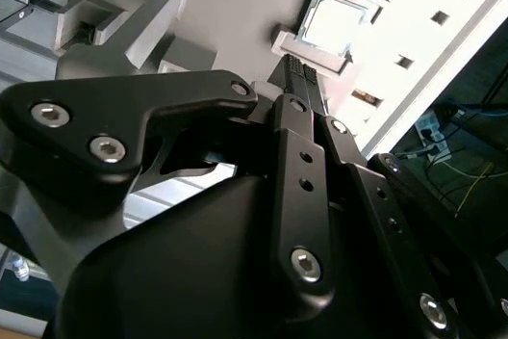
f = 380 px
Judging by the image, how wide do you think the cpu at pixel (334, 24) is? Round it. 0.04 metres.
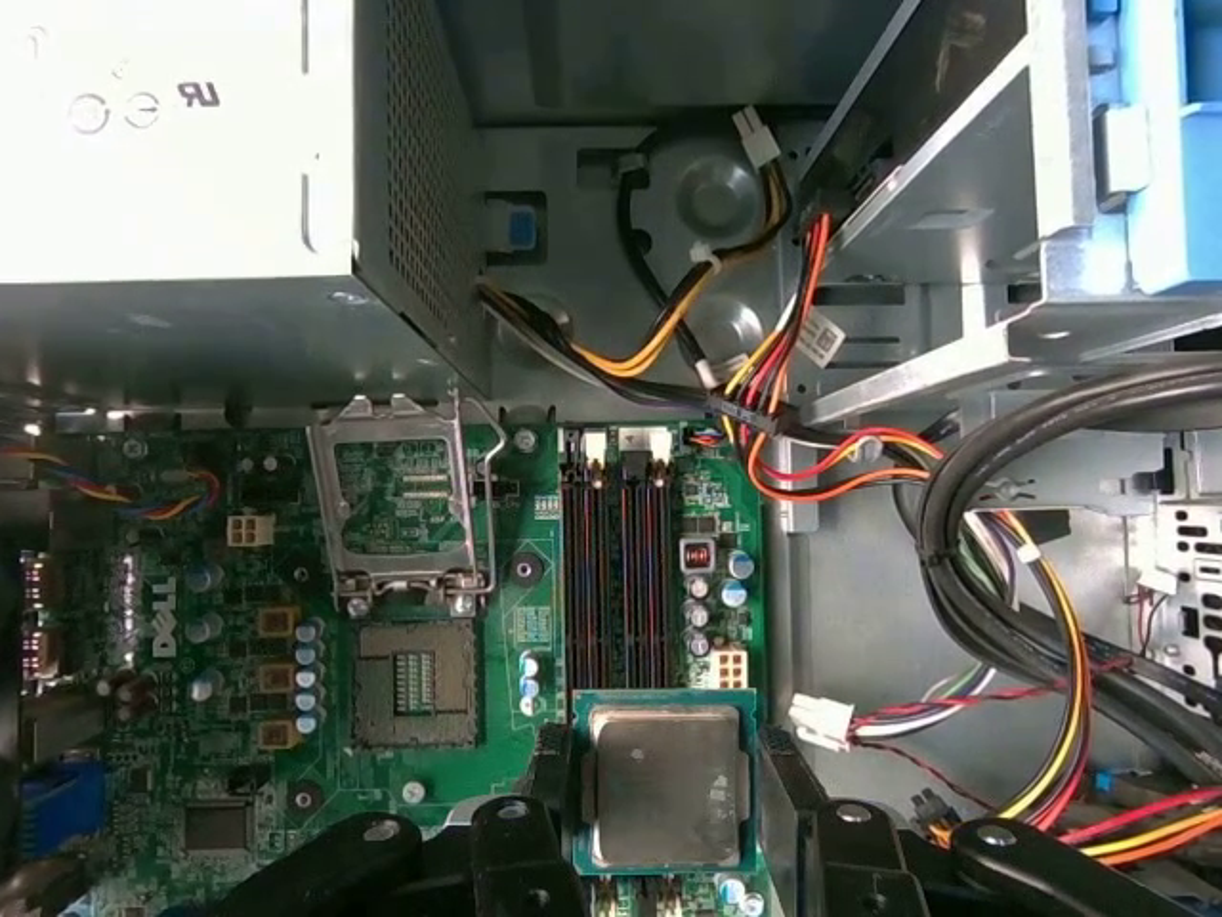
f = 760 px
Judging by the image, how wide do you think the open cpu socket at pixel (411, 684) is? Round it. 0.04 metres.
